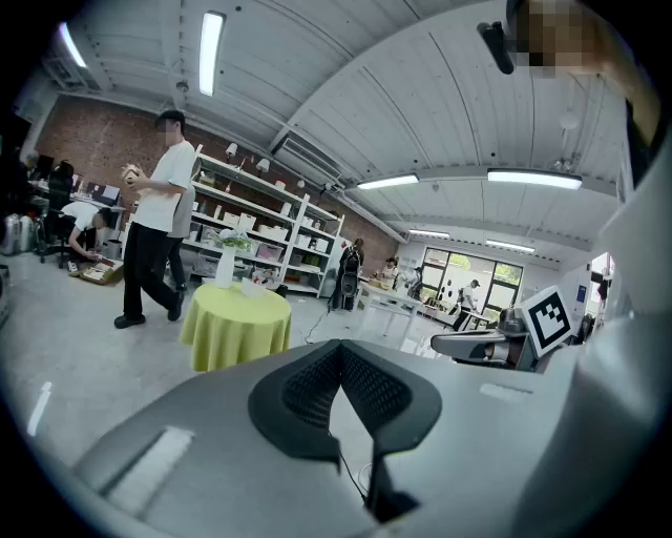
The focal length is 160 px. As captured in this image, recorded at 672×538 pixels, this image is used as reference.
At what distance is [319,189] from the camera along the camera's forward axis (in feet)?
11.436

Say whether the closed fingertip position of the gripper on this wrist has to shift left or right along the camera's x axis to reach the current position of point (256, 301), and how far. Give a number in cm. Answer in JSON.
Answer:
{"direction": "left", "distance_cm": 42.3}

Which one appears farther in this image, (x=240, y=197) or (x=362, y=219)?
(x=362, y=219)

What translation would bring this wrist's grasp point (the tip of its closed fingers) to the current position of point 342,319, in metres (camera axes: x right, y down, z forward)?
(0.086, 0.839, 2.554)

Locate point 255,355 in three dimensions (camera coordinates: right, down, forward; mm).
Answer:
(-340, 365, 573)

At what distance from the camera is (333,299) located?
3092 mm

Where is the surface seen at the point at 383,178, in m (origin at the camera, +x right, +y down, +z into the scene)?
(0.758, -1.475, 2.353)

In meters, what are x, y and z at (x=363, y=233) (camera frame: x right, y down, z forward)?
(0.810, -1.055, 4.782)

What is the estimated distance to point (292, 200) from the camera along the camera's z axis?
273.1cm

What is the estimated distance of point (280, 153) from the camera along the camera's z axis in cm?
244.9

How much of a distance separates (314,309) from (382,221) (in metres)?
3.578

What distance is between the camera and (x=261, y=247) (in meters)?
2.470

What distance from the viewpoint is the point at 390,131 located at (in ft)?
5.484

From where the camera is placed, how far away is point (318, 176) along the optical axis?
2.980 metres

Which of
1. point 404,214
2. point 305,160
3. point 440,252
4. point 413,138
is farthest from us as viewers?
point 440,252

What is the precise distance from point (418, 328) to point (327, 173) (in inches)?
149.52

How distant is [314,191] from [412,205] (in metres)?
2.379

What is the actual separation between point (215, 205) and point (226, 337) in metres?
2.779

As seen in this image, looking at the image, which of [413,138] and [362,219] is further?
[362,219]

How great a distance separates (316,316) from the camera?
8.141 feet

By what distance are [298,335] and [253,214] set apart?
2330mm

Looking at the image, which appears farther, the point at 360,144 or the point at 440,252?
the point at 440,252

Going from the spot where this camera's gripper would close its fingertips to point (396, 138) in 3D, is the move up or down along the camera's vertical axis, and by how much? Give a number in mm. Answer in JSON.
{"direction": "up", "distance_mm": 1822}

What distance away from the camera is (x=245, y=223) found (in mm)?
2201

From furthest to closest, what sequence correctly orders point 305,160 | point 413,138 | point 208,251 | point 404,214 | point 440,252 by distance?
point 440,252 > point 404,214 > point 305,160 > point 208,251 > point 413,138

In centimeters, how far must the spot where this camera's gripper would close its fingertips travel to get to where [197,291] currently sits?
81.1

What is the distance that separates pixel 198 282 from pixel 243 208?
4.877 feet
